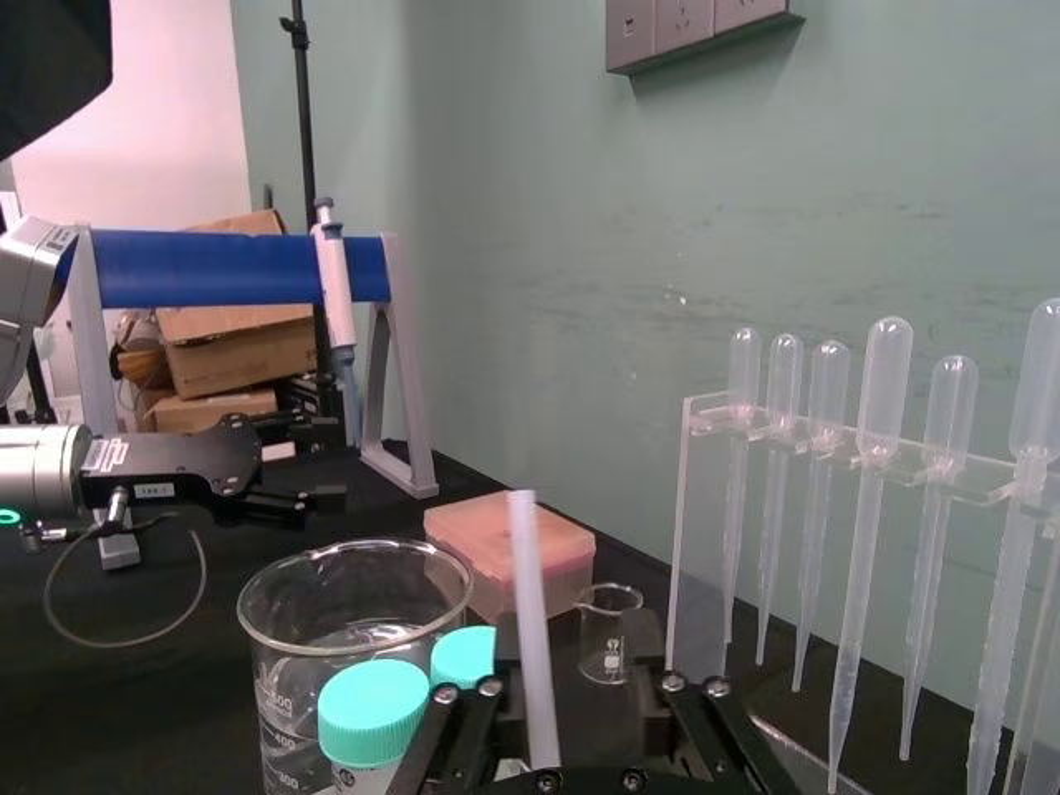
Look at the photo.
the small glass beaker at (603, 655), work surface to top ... 47 millimetres
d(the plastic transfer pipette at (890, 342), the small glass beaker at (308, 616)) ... 263 millimetres
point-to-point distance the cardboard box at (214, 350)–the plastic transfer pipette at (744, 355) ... 1801 millimetres
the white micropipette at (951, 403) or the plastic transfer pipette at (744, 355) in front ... the white micropipette
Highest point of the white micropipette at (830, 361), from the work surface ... 214 millimetres
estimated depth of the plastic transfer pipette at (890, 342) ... 226 millimetres
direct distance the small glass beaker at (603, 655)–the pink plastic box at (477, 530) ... 135 millimetres
